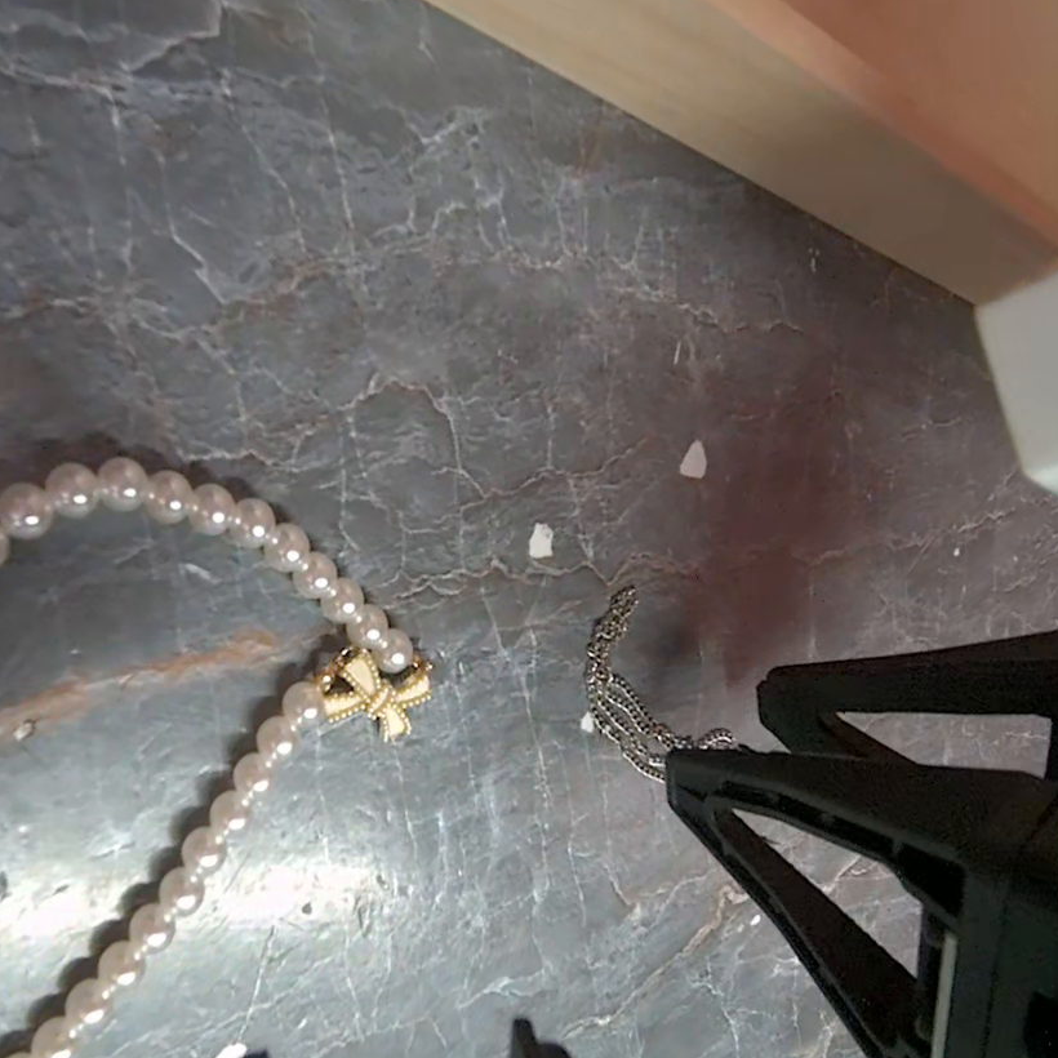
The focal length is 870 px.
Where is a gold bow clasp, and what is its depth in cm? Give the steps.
Location: (355, 688)
Edge pixels: (320, 685), (419, 702)
Span in pixels = sqrt((419 - 320)**2 + (702 - 685)**2) = 100 px
Actual span ~ 1.9 cm
Depth = focal length * actual span / span in pixels = 870 * 1.9 / 100 = 16.5 cm
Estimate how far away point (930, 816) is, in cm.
13.8
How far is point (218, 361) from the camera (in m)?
0.144
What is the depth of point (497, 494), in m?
0.178
